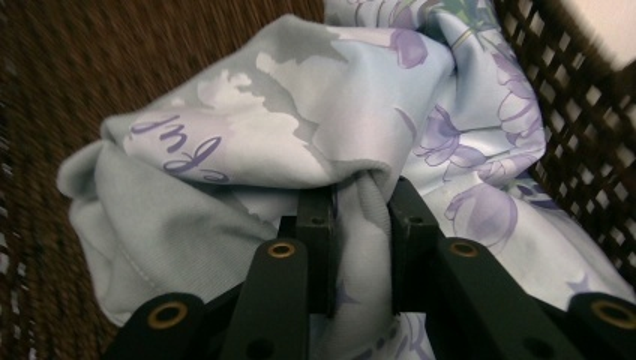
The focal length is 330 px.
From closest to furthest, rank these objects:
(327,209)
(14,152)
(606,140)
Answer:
1. (327,209)
2. (606,140)
3. (14,152)

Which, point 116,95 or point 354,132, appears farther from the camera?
point 116,95

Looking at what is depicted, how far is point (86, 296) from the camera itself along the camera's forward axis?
15.6 cm

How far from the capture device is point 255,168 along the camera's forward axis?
0.272 ft

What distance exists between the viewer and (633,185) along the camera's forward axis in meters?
0.124

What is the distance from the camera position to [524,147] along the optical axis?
4.34 inches

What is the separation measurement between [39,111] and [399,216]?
21.8cm

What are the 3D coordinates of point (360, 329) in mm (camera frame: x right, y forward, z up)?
(10, 79, -36)

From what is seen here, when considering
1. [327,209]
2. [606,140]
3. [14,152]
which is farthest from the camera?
[14,152]

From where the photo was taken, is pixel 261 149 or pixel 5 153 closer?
pixel 261 149

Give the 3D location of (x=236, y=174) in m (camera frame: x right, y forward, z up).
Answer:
(-0.021, 0.085, 0.001)

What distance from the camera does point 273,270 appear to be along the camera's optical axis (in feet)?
0.208

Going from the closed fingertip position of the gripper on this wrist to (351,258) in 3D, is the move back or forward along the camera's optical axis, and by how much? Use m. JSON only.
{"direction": "back", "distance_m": 0.035}

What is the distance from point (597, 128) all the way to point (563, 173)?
29 millimetres

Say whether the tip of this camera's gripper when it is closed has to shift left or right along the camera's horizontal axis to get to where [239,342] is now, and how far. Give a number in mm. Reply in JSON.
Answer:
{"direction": "left", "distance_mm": 21}

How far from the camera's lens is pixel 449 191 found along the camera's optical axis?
0.108 metres

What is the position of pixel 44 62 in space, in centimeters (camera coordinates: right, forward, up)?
(-16.8, 19.8, 7.3)

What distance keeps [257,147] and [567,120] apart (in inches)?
5.53

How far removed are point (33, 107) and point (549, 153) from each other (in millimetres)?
282

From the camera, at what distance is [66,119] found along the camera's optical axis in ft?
0.614

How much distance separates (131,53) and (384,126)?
189 millimetres

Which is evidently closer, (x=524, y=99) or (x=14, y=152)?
(x=524, y=99)

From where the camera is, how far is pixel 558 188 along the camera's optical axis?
0.158m

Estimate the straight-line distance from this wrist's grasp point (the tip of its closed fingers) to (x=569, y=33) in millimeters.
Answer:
115

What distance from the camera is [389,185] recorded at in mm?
85

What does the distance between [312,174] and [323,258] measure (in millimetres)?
21

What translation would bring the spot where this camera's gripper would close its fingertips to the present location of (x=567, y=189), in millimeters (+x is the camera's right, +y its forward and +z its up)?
(108, 39, 3)
